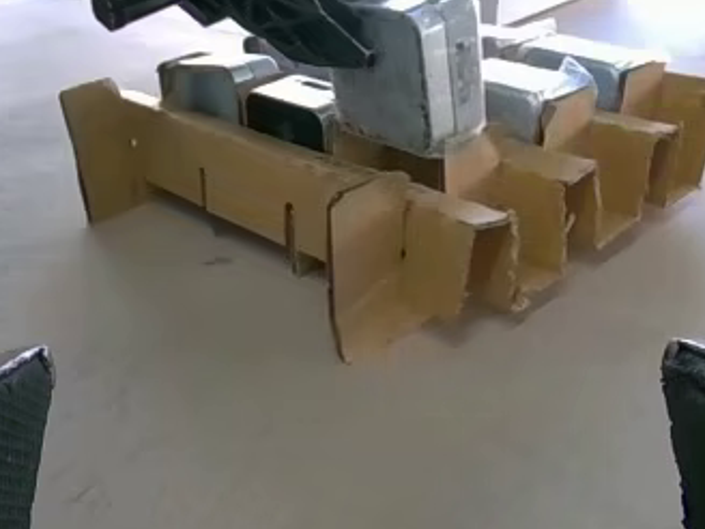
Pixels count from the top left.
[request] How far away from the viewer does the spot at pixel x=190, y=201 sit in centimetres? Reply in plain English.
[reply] Maybe 33.7cm.
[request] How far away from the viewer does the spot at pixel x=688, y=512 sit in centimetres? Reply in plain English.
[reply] Maybe 9.6cm.
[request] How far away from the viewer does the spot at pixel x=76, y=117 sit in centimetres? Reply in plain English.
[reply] Maybe 30.7cm.
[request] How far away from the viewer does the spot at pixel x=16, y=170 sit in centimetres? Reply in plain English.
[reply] Maybe 36.9cm.
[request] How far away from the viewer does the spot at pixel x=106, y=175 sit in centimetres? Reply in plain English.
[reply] Maybe 31.9cm.
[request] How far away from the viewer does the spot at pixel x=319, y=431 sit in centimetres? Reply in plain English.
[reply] Maybe 20.8cm.
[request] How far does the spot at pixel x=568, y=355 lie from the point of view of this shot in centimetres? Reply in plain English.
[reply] I'd estimate 23.1cm.
